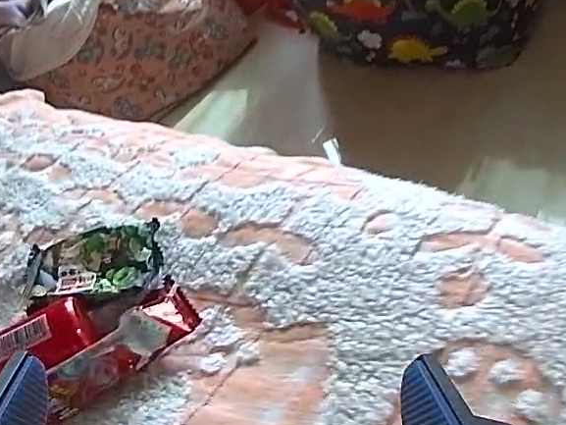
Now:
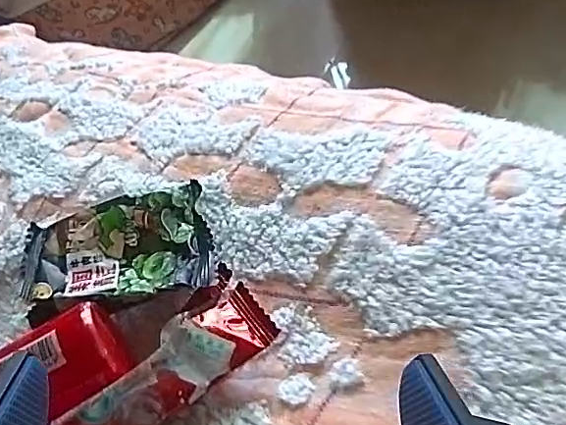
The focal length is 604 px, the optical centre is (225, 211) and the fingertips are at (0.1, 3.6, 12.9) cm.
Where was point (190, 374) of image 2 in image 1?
[138, 348]
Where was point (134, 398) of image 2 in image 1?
[97, 363]
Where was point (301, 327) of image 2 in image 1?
[221, 321]
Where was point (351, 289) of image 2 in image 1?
[258, 295]
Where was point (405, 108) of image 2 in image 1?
[321, 170]
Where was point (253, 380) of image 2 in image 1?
[184, 357]
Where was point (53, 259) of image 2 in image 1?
[48, 270]
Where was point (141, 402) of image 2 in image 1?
[102, 367]
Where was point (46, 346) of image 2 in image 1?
[38, 325]
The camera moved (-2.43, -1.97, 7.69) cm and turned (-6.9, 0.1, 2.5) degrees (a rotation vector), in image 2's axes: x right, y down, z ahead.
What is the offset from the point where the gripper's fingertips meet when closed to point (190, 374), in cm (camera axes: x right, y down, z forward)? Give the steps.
Match in image 1: (138, 348)
Lens distortion: small
Corrected for the turn = (138, 348) rotated by (6.9, -0.1, -2.5) degrees = (143, 277)
Parallax in y = 277 - 374 = -97 px
Pixels from centre = 277 - 211 = 66 px
Depth = (focal length × move down - pixels from centre × move ahead) / parallax = (604 × (-1.97) - 66 × 7.69) / (-97) = (-1189.88 - 507.54) / (-97) = -1697.42 / (-97) = 17.5 cm
Right of the camera ≈ -1.0 cm
Down from the camera ≈ 4.9 cm
Offset = (right, down, depth) - fingertips = (-1.0, 4.9, 17.5) - (0.1, 3.6, 12.9) = (-1.1, 1.3, 4.6) cm
Between the fingers? no
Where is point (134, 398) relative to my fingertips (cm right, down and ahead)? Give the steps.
Match in image 1: (97, 363)
Lens distortion: small
Corrected for the turn = (97, 363) rotated by (6.9, -0.1, -2.5) degrees = (104, 293)
Parallax in y = 293 - 398 = -105 px
Pixels from centre = 293 - 211 = 82 px
Depth = (focal length × move down - pixels from centre × move ahead) / parallax = (604 × (-1.97) - 82 × 7.69) / (-105) = (-1189.88 - 630.58) / (-105) = -1820.46 / (-105) = 17.3 cm
Right of the camera ≈ -2.7 cm
Down from the camera ≈ 5.6 cm
Offset = (right, down, depth) - fingertips = (-2.7, 5.6, 17.3) - (0.1, 3.6, 12.9) = (-2.8, 2.0, 4.4) cm
Between the fingers? no
